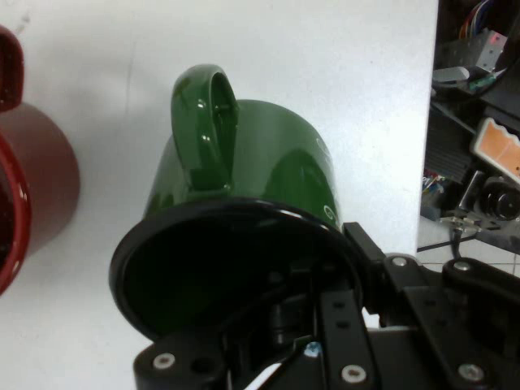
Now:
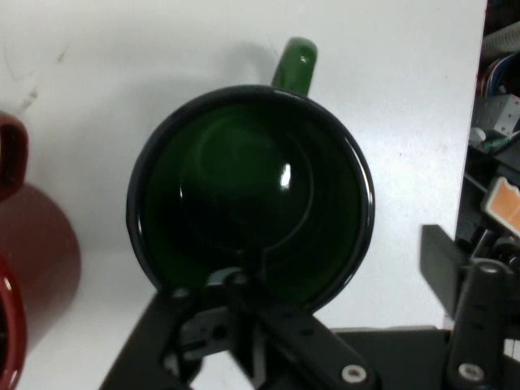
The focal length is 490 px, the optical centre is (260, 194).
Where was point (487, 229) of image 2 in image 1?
[477, 170]
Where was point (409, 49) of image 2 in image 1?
out of view
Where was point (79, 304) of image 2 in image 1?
[81, 217]
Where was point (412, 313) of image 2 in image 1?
[390, 214]
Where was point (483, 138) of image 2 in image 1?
[466, 77]
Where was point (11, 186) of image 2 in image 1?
[10, 102]
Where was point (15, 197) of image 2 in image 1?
[14, 111]
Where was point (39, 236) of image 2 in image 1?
[39, 141]
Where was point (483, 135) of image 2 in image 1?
[466, 73]
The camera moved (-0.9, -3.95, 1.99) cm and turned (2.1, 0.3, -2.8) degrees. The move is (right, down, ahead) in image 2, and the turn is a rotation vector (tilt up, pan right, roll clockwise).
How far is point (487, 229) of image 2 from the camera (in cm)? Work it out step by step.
Same point in image 1: (477, 170)
Lens distortion: small
Without the rotation = (477, 170) rotated by (-2.1, -0.3, 2.8) degrees = (474, 199)
Parallax in y = 199 - 229 = -30 px
Pixels from centre = 199 - 194 = 5 px
Depth = (focal length * move down - pixels from centre * move ahead) / parallax = (490 * (-3.95) - 5 * 1.99) / (-30) = (-1935.5 - 9.95) / (-30) = -1945.45 / (-30) = 64.8 cm
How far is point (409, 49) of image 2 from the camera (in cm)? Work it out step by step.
Same point in image 1: out of view, so can't triangulate
Estimated depth ~ 25.2 cm
